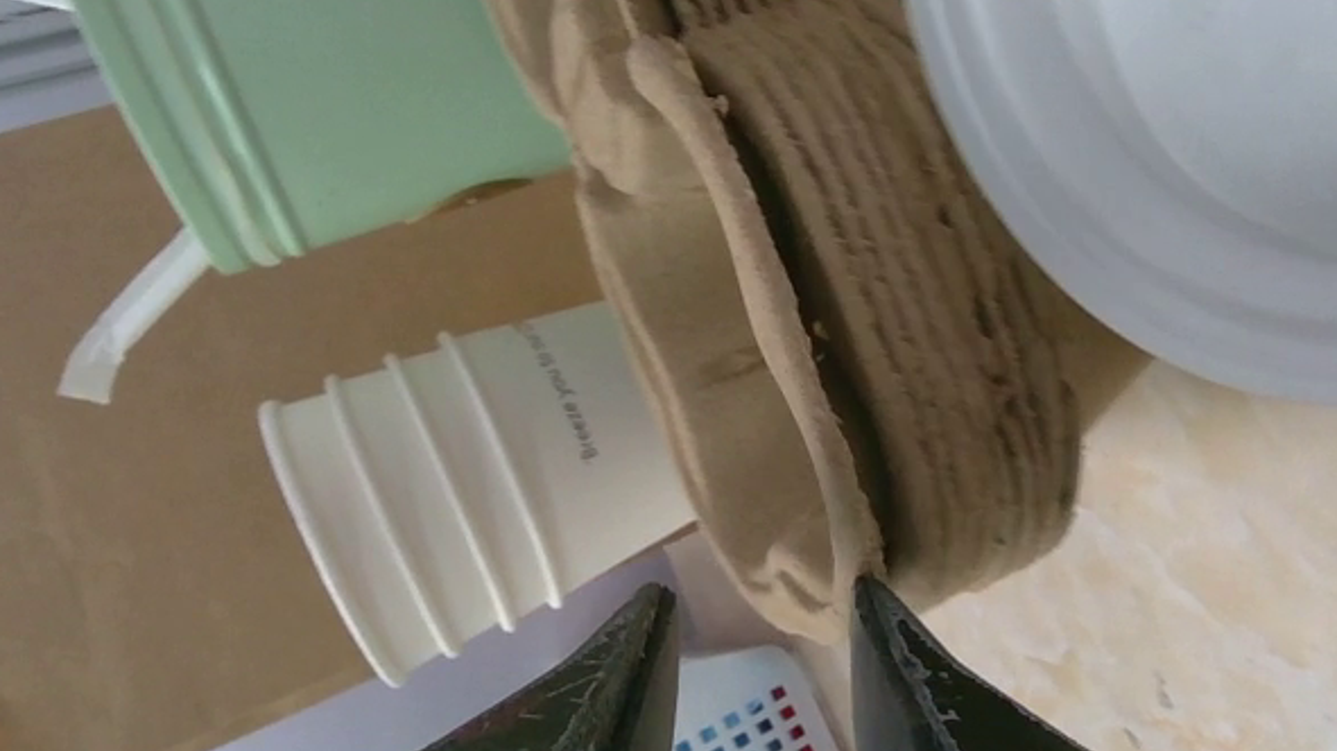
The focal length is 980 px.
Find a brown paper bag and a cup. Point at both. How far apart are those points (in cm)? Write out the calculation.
Brown paper bag: pixel (127, 602), depth: about 37.4 cm
Cup: pixel (480, 482), depth: about 25.4 cm
Offset in the image plane: about 18.2 cm
Depth offset = 37.4 - 25.4 = 12.0 cm
Distance = sqrt(offset in the image plane^2 + depth offset^2) = sqrt(18.2^2 + 12.0^2) = 21.8 cm
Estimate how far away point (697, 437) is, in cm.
21.9
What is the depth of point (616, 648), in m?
0.112
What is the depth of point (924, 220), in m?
0.140
